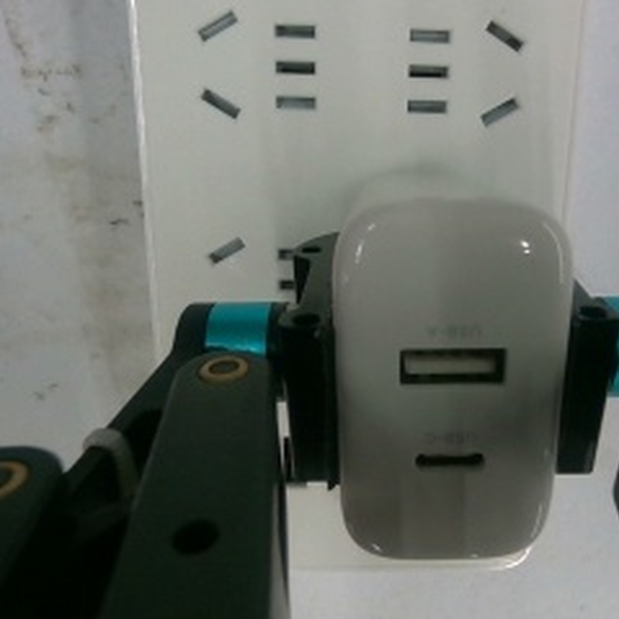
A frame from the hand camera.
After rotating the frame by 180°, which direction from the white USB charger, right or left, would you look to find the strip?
right
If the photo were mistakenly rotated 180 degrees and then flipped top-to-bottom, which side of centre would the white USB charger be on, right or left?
left
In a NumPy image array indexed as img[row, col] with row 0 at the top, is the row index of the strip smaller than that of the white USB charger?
yes
